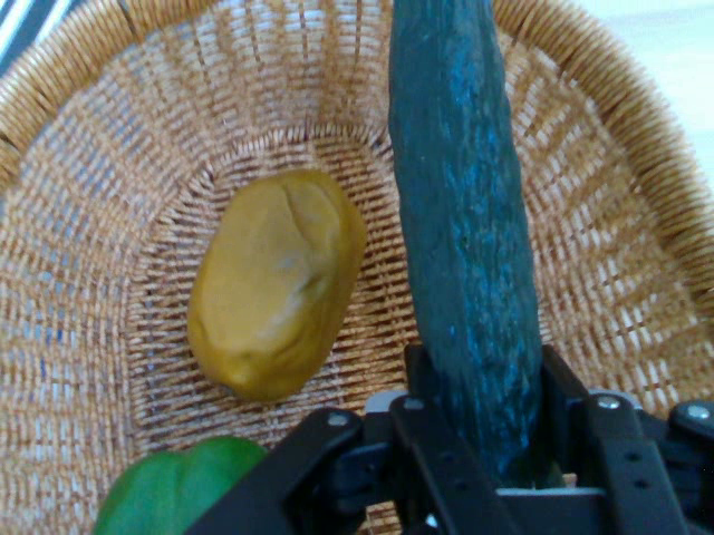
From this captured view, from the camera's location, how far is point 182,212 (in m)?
0.307

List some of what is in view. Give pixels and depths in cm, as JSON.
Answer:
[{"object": "basket", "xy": [88, 279], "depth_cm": 28.7}]

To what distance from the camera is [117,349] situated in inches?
11.07

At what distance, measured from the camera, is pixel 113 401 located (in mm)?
273

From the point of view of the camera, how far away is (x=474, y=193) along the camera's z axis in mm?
155

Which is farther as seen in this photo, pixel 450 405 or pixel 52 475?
pixel 52 475

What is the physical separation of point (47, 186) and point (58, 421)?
0.307 feet

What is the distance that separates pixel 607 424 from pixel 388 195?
0.192 metres

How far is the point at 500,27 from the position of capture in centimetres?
26.8

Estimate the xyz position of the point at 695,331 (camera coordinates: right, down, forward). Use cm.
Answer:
(11.4, 2.2, 23.1)

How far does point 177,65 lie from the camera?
0.963ft

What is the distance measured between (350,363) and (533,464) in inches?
5.10

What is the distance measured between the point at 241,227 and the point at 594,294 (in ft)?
0.459

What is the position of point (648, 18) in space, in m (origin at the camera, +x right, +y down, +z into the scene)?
(0.143, -0.123, 0.335)

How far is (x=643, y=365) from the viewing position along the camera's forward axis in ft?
0.825

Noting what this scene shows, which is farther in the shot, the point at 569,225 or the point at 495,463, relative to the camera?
the point at 569,225

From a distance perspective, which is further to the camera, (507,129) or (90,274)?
(90,274)

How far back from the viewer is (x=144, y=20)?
273 mm
